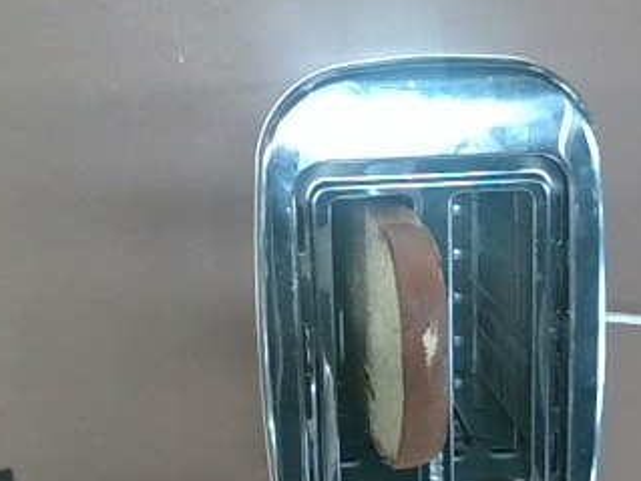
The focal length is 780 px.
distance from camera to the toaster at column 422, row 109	12.9 in
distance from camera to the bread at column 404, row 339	11.6 in
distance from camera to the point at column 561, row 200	13.4 in
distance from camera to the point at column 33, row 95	19.7 in
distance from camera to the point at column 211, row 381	21.2 in
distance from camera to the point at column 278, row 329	13.7 in
